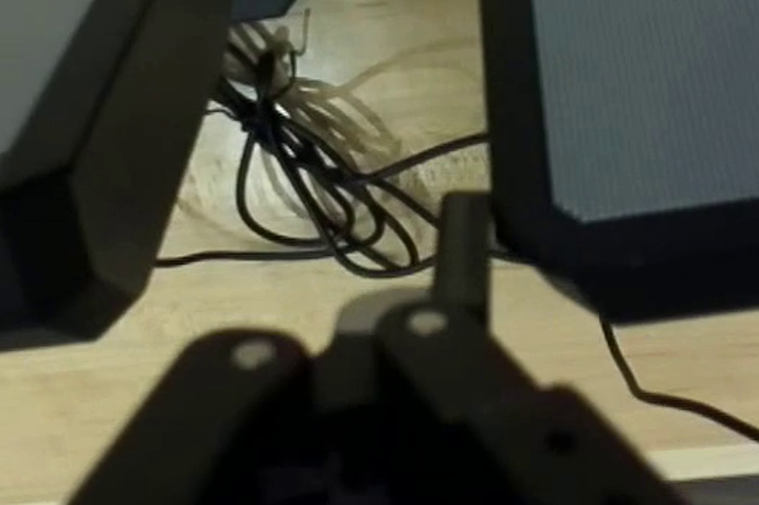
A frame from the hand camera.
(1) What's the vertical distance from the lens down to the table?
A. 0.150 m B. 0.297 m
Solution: B
